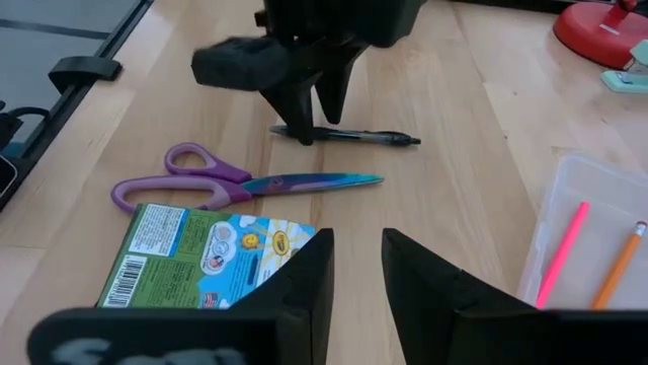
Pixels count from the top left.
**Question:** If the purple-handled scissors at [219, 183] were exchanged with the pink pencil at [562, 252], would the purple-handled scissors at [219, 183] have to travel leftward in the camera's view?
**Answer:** No

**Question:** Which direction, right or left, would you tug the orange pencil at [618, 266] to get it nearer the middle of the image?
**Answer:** Left

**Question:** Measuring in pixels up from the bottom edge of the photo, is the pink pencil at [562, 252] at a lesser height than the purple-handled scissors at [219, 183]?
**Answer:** Yes

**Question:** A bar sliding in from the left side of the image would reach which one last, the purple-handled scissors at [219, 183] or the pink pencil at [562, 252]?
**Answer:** The pink pencil

